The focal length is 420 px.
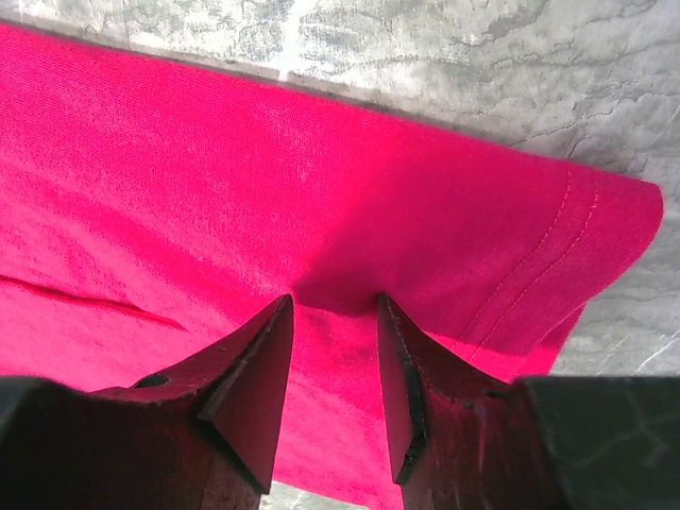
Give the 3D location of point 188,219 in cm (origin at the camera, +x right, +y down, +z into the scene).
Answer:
(-5.2, -1.1, 13.5)

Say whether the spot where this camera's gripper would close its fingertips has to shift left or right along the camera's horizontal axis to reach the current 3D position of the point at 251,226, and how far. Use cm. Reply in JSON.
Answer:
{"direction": "left", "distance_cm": 2.6}

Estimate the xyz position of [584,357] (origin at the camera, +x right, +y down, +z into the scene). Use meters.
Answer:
(0.081, 0.036, 0.143)

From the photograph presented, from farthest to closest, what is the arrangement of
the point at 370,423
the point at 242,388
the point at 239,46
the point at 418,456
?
the point at 370,423 → the point at 239,46 → the point at 242,388 → the point at 418,456

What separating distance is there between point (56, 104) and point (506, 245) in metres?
0.135

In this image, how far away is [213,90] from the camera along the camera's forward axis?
0.112m

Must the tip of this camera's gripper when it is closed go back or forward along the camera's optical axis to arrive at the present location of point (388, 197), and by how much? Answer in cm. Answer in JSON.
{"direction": "back", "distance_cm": 3.3}

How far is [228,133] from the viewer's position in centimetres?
11.6

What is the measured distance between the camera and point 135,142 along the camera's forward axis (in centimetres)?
12.3

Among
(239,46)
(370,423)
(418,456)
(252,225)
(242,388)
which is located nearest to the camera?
(418,456)

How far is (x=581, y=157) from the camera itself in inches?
4.13

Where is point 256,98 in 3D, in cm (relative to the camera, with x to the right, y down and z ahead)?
(-2.4, -4.1, 11.0)

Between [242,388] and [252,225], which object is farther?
[252,225]

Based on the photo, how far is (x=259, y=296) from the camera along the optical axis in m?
0.154

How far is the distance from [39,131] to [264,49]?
7.6 centimetres

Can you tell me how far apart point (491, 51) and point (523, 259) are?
0.181 feet

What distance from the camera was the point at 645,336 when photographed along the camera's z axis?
0.132m

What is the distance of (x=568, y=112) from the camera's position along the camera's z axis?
0.100 metres

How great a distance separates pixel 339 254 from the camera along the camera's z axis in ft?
0.435

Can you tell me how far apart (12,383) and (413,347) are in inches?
2.96

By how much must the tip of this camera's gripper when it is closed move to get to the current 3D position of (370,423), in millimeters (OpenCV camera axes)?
(15, 58, 38)

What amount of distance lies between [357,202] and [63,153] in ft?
0.306

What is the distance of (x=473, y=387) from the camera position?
7.1cm

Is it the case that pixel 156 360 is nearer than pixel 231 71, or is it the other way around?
pixel 231 71

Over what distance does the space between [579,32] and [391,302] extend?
8.5 centimetres

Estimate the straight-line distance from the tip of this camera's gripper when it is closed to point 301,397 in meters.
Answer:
0.063

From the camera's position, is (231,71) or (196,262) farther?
(196,262)
